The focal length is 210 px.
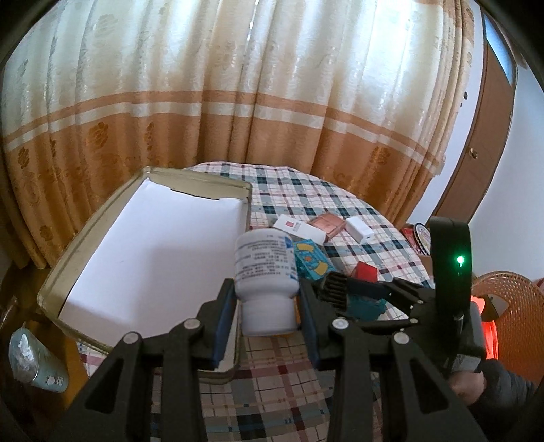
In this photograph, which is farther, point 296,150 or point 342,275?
point 296,150

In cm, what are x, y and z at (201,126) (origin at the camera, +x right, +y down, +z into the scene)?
(-16.8, -27.6, 47.4)

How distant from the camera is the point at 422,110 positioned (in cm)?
47.2

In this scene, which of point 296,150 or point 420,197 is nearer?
point 296,150

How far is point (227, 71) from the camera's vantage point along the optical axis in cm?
38.2

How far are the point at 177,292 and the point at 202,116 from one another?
44.8 centimetres

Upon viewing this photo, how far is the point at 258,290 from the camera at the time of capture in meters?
0.098

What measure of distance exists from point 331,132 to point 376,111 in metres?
0.205

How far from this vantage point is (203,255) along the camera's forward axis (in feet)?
0.824

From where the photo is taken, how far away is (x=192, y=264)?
0.772 ft

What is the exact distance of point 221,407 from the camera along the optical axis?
0.126 m

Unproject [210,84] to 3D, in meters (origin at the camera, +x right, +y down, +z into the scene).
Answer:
(-0.136, -0.362, 0.402)

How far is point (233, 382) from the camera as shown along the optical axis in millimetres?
148

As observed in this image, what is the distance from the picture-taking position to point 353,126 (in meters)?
0.578

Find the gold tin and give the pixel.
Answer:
(82,238)

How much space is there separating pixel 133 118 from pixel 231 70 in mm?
264

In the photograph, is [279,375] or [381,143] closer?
[279,375]

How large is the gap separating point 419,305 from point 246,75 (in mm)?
538
